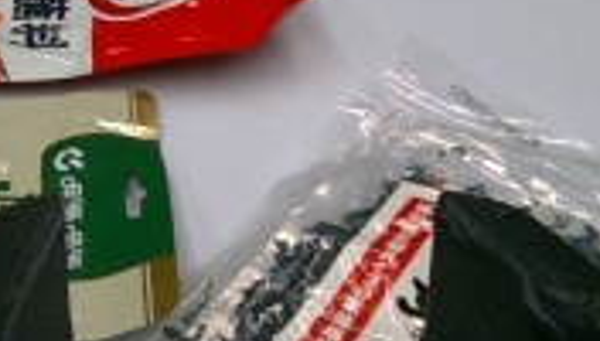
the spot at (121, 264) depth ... 24.3 centimeters.
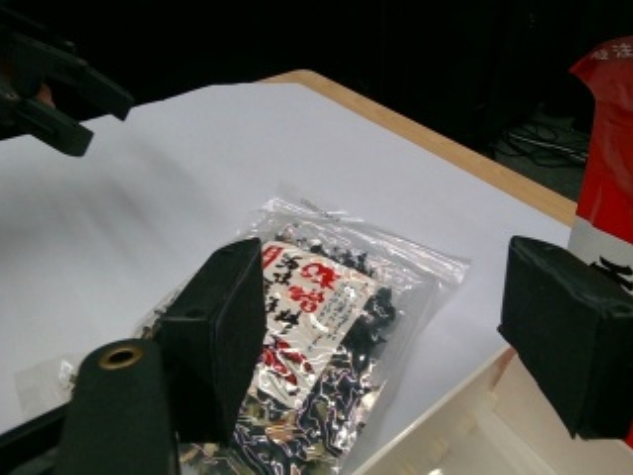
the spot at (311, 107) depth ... 59.4 centimeters.
